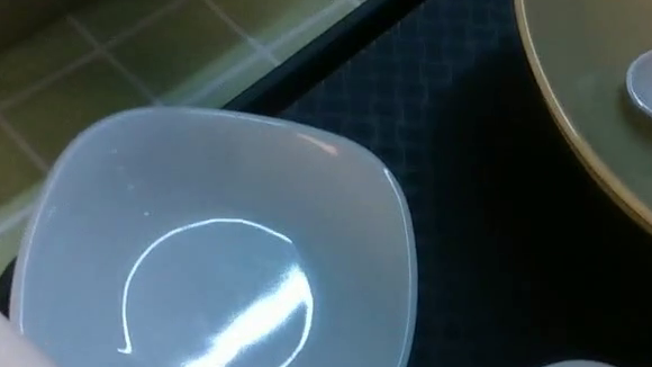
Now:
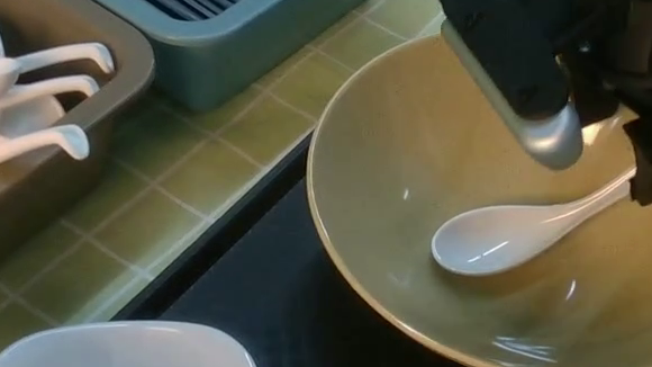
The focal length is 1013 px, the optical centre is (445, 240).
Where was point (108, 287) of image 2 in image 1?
[219, 61]
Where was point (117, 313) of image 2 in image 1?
[233, 99]
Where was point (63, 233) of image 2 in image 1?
out of view
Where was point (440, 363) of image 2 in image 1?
[618, 236]
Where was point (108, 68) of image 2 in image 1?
out of view
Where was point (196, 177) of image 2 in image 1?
out of view
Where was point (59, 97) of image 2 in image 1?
out of view
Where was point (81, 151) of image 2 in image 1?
out of view
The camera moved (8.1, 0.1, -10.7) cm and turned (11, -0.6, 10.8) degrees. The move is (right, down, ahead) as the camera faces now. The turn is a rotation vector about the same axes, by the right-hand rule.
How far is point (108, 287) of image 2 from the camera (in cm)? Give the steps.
Match in image 1: (219, 61)
Lens distortion: small
Corrected for the turn = (219, 61) rotated by (-11, 0.6, -10.8) degrees = (222, 300)
Shift in x = 222 - 108 = 114 px
Pixels from centre = 222 - 445 = -223 px
Depth = (focal length · move right - pixels from centre · move ahead) / shift = (1013 · 8.1 - (-223) · (-10.7)) / 114 = (8205.3 - 2386.1) / 114 = 5819.2 / 114 = 51.0 cm
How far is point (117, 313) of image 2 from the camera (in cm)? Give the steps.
Match in image 1: (233, 99)
Lens distortion: small
Corrected for the turn = (233, 99) rotated by (-11, 0.6, -10.8) degrees = (241, 334)
Shift in x = 241 - 117 = 124 px
Pixels from centre = 241 - 445 = -204 px
Depth = (focal length · move right - pixels from centre · move ahead) / shift = (1013 · 8.1 - (-204) · (-10.7)) / 124 = (8205.3 - 2182.8) / 124 = 6022.5 / 124 = 48.6 cm
